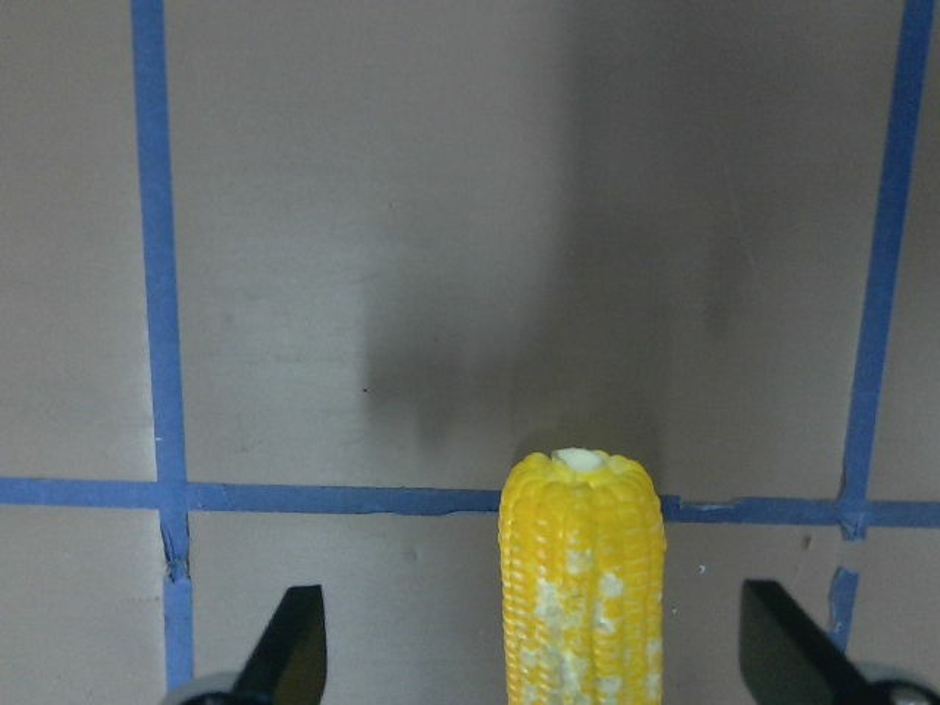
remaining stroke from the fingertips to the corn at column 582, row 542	30mm
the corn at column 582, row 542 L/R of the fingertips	right
